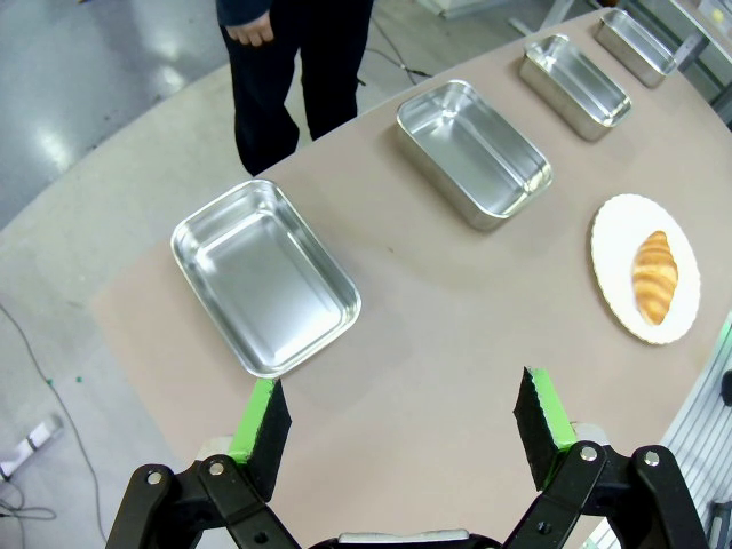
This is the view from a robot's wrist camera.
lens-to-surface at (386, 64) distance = 170 centimetres
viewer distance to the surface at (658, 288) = 45 centimetres
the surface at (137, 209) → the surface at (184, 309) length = 122 centimetres
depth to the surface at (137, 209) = 139 centimetres
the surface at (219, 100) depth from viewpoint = 157 centimetres
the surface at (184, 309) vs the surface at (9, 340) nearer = the surface at (184, 309)
